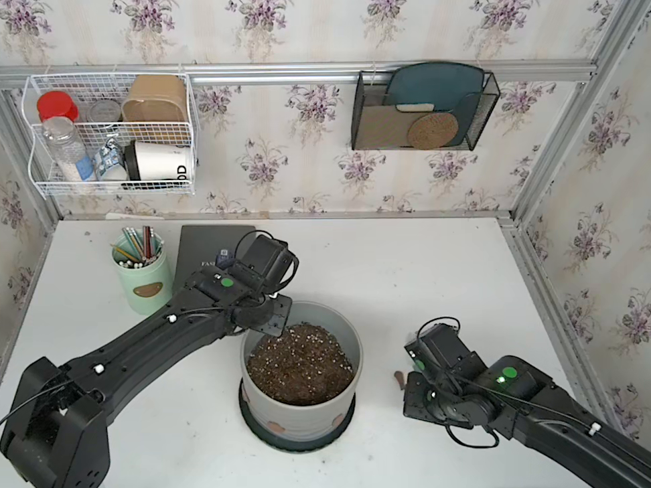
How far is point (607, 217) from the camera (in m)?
0.99
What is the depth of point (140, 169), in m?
0.94
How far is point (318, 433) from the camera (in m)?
0.82
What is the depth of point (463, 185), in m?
1.22
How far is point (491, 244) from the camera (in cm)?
118.3
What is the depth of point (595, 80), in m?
0.97
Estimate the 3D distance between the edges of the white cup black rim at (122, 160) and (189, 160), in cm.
12.5
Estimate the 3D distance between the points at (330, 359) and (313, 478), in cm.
20.2
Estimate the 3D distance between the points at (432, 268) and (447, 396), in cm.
53.2
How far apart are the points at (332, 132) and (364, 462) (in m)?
0.69
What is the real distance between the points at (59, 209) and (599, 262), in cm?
124.9
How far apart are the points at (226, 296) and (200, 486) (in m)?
0.53
